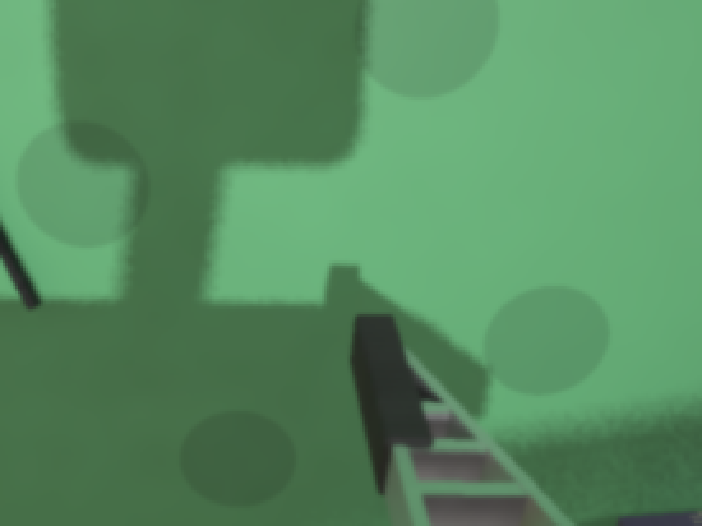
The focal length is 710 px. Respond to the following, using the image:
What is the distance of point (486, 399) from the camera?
0.137 m

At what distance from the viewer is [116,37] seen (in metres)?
0.101

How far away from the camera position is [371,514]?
14.4 cm

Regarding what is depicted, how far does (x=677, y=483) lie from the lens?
150 mm

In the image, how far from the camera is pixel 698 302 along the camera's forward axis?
13.4 cm

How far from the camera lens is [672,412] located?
0.469ft

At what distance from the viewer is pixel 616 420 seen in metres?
0.142

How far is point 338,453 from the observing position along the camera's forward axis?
137 mm

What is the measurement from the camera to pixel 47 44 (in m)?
0.099
